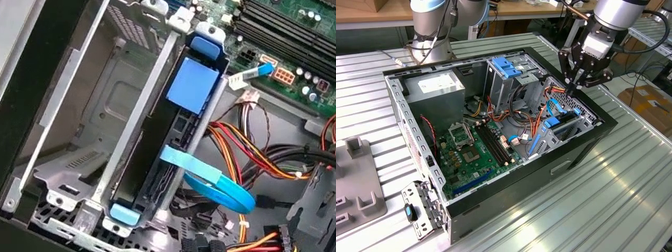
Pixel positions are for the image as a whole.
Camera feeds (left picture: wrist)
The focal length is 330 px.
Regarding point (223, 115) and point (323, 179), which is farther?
point (223, 115)

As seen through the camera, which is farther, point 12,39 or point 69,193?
point 12,39

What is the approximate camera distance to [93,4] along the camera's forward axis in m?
0.173

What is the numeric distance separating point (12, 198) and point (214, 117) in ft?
0.703

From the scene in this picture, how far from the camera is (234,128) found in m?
0.293

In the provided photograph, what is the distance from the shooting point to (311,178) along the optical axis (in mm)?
288

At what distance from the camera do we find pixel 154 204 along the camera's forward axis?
20.0cm

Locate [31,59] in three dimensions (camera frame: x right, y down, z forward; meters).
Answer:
(-0.070, -0.034, 0.170)

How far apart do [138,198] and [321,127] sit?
23.1 cm

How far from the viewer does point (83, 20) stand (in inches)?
6.79

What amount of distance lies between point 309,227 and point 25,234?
0.239m

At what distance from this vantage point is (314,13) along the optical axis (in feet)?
1.053

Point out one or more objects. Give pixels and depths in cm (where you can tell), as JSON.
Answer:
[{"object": "disk", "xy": [169, 142], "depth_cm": 19.2}, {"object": "blue cable", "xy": [211, 179]}]

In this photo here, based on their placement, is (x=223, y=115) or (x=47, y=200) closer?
(x=47, y=200)

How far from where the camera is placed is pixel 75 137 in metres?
0.345

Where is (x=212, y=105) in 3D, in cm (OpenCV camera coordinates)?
(2.7, -1.2, 19.6)

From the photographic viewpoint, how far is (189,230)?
284 millimetres

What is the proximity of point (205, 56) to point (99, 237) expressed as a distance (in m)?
0.128
